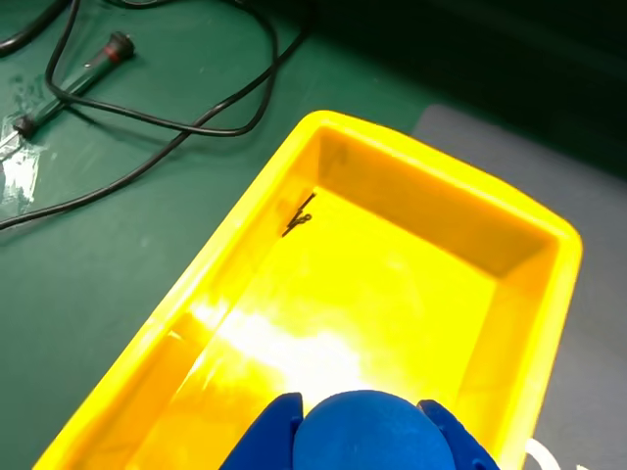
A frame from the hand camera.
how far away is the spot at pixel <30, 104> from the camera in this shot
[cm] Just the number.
23.2
